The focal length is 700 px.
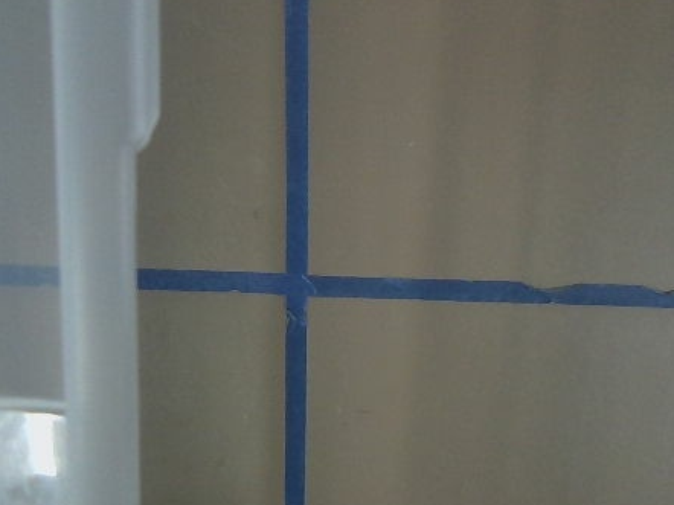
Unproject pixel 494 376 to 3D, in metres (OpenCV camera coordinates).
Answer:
(0.074, 0.058, 0.325)

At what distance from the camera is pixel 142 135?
315 mm

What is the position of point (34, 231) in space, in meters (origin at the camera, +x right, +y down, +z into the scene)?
(-0.138, -0.010, 0.325)

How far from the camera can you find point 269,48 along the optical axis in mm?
305

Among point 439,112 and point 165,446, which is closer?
point 439,112

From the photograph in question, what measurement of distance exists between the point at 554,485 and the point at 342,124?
7.81 inches

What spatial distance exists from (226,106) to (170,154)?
33 mm

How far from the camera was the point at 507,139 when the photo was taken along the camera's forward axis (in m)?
0.307

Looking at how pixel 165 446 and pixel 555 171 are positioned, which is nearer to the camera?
pixel 555 171

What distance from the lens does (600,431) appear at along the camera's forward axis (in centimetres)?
32.7

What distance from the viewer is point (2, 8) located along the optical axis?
30.9 centimetres

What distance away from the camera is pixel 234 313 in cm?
32.7

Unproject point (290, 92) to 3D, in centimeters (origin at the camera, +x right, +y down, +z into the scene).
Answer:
(-2.0, -6.9, 30.8)

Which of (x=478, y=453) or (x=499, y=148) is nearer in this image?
(x=499, y=148)

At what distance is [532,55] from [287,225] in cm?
12.7

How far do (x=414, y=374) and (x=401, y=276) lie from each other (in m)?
0.047

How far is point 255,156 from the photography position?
31.4 centimetres

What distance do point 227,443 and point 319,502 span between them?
0.054 metres

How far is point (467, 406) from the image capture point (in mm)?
329

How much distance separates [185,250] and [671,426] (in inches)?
9.49

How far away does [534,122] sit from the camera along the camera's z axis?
0.305m
